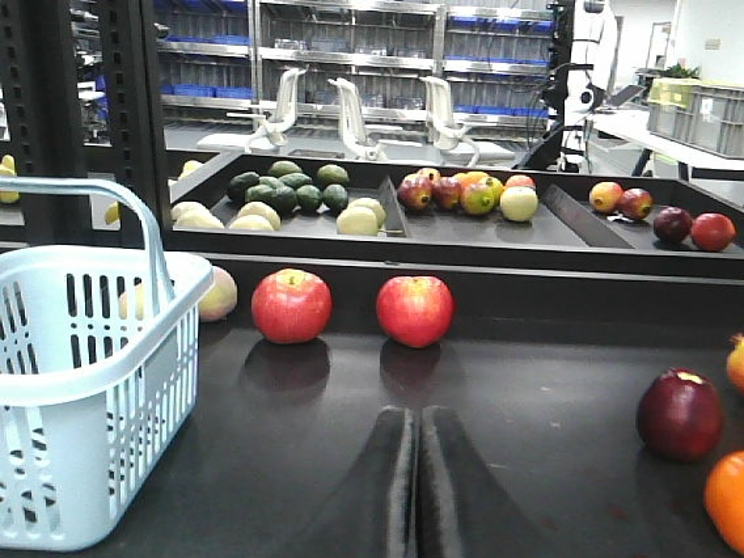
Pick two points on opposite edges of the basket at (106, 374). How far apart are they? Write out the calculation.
Physical size ≈ 25.8 cm
Opposite edges: (106, 181), (106, 536)
Apparent size = 536 - 181 = 355 px
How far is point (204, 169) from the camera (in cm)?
144.1
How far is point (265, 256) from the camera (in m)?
0.925
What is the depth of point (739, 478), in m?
0.504
